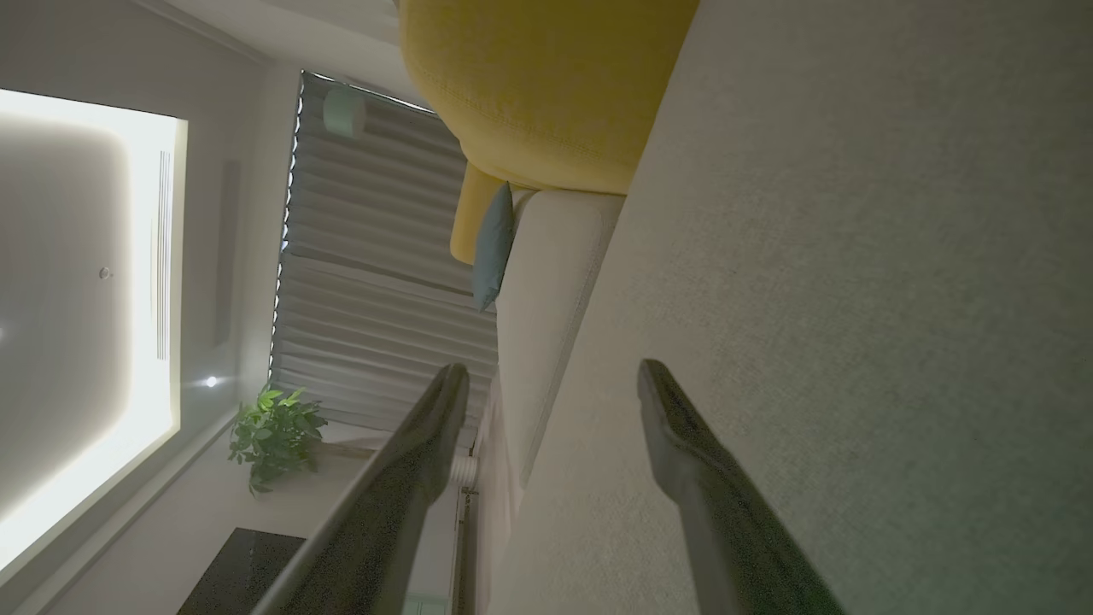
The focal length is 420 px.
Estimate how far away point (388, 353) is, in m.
4.013
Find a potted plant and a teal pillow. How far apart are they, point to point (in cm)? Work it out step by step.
Potted plant: at (275, 430), depth: about 322.3 cm
Teal pillow: at (499, 220), depth: about 175.9 cm
Difference in the image plane: about 224.4 cm
Depth difference = 322.3 - 175.9 = 146.4 cm
Distance = sqrt(difference in the image plane^2 + depth difference^2) = sqrt(224.4^2 + 146.4^2) = 267.9 cm
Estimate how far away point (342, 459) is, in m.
3.605
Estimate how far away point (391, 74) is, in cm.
221.9
